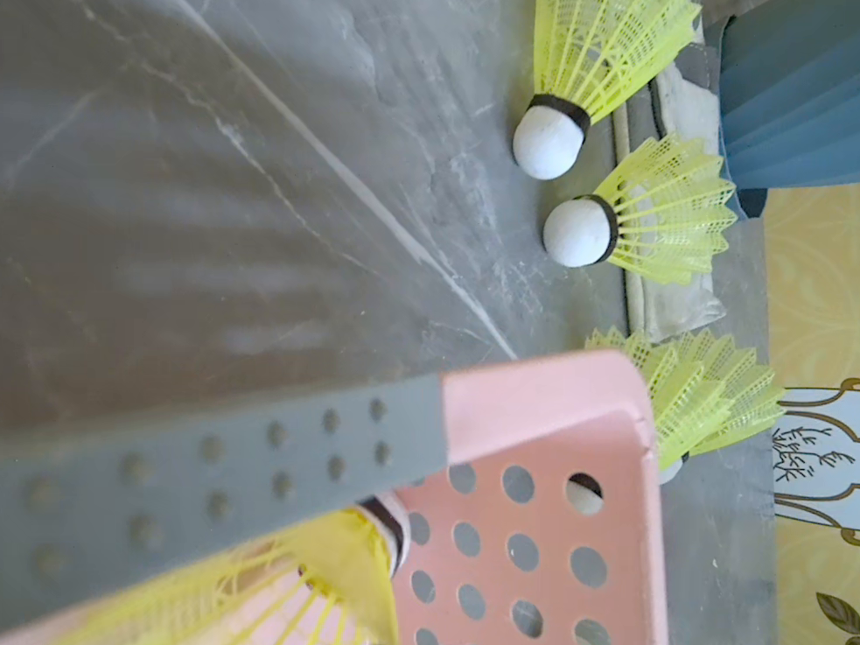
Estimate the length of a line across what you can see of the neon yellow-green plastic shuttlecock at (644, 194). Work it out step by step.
Physical span ≈ 5.6 cm
Opposite edges: (630, 271), (655, 141)
Span in the image = √((655 - 630)² + (271 - 141)²) = 132 px
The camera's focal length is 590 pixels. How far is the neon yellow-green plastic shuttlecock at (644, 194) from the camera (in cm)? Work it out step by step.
Distance = focal length × physical span / span in the image = 590 × 5.6 / 132 = 25.0 cm
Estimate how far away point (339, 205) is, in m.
0.17
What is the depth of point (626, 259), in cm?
25.7
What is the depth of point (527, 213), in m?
0.24
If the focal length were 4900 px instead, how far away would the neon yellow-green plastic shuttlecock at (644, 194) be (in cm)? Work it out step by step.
Distance = focal length × physical span / span in the image = 4900 × 5.6 / 132 = 207.9 cm
